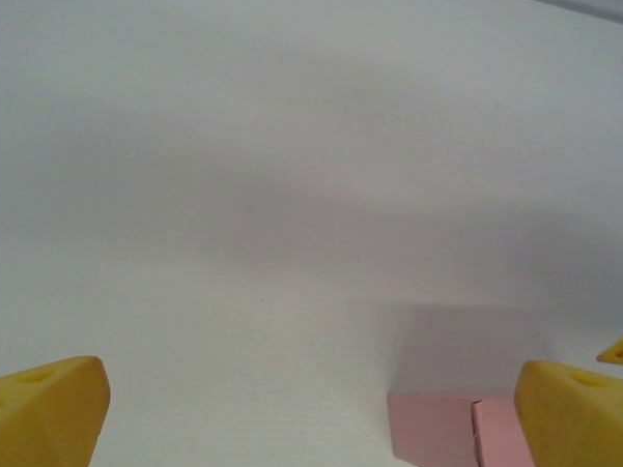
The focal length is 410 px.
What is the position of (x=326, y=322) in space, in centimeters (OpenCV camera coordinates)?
(1.1, 6.4, 29.5)

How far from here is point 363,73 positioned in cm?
37.8

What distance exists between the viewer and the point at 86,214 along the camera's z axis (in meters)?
0.278

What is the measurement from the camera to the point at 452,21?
43.0 cm

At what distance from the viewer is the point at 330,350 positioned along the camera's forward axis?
289 millimetres

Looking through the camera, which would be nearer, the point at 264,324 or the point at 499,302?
the point at 264,324

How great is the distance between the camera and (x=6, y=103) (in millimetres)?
289

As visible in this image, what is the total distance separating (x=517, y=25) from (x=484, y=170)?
207 mm

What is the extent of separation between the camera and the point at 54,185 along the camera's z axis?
279mm

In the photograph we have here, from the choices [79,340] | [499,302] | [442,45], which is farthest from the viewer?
[442,45]

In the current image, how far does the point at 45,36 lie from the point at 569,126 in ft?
1.618

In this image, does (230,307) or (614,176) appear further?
(614,176)

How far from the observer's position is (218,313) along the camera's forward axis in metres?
0.279

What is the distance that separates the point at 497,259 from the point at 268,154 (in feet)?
0.699

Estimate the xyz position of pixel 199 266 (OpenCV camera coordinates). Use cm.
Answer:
(-7.9, 2.3, 28.6)

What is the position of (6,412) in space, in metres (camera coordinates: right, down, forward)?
(-0.050, 0.029, 0.066)

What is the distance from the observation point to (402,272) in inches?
12.69

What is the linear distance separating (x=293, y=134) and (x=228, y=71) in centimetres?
7.8

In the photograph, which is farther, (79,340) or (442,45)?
(442,45)

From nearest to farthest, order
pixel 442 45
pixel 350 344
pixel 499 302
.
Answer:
pixel 350 344, pixel 499 302, pixel 442 45

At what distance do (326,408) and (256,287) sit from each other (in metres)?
0.095

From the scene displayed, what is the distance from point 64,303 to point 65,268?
0.023 metres

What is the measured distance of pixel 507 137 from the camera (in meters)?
0.397
